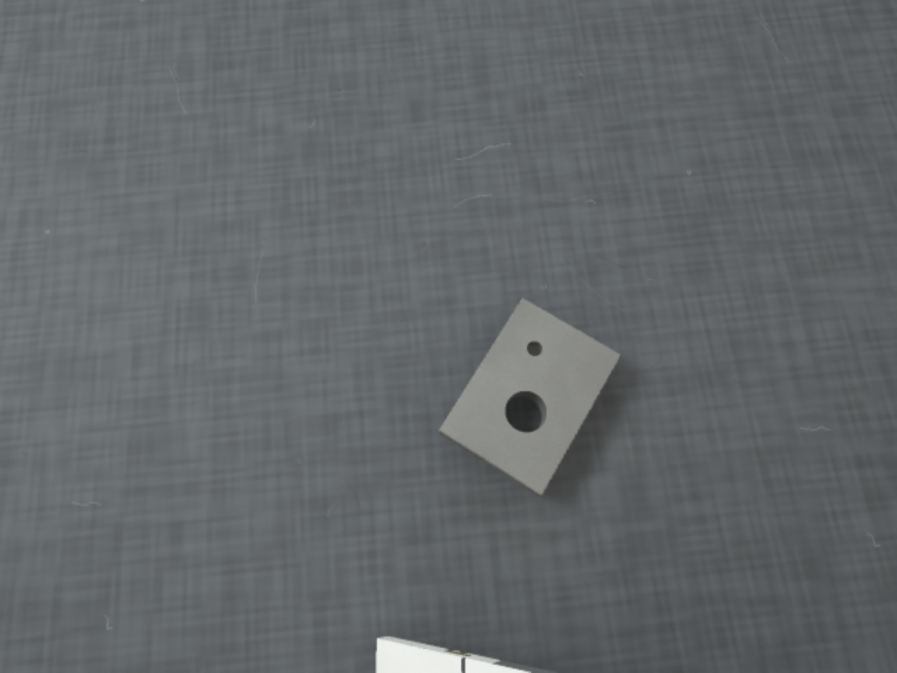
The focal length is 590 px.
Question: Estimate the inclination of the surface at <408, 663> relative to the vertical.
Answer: 47°

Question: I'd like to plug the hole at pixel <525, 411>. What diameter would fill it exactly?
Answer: 0.7 inches

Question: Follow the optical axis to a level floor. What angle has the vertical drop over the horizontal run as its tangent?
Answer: 74°

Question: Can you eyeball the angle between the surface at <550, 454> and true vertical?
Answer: 90°

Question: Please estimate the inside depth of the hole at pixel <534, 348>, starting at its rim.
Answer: 0.2 inches

